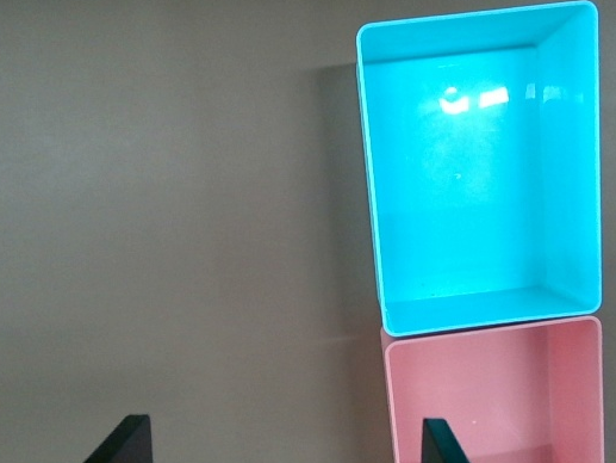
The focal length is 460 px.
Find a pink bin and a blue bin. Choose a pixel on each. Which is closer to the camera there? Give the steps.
Pink bin: pixel (515, 389), depth ≈ 61.1 cm
Blue bin: pixel (480, 100), depth ≈ 55.3 cm
Compare the depths: 55.3 < 61.1
Closer: blue bin
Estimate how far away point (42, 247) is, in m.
0.572
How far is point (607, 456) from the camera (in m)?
0.629
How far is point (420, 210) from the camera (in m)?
0.573
